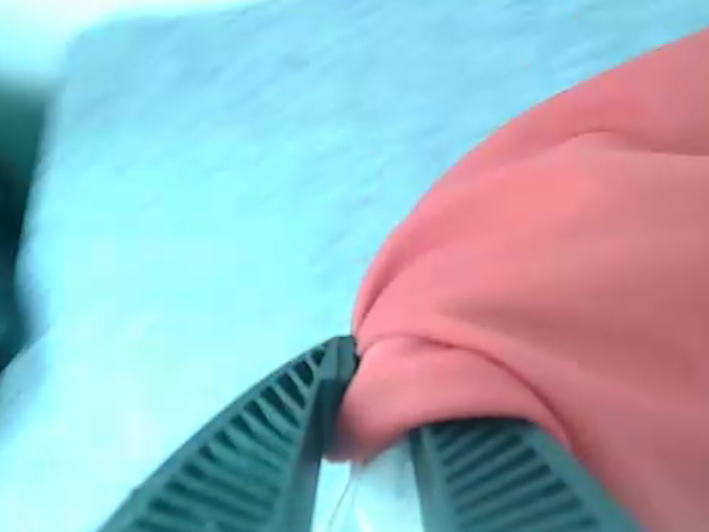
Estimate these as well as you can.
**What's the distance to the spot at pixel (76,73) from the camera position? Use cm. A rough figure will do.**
The spot at pixel (76,73) sits about 52cm away.

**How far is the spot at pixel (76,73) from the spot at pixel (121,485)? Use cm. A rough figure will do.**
Close to 30cm.

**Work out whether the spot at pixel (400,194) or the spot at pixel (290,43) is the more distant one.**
The spot at pixel (290,43) is deeper.

